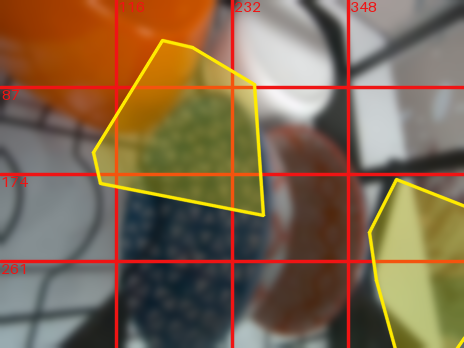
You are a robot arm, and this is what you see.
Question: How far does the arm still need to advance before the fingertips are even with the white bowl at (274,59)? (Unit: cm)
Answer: Approx. 13.8cm.

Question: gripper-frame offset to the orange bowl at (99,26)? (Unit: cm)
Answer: 5.6cm left, 8.6cm up and 5.4cm forward in the hand's frame.

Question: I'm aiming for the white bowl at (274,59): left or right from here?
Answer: I'd say right.

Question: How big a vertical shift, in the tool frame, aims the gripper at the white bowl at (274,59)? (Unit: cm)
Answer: Move 6.5cm up.

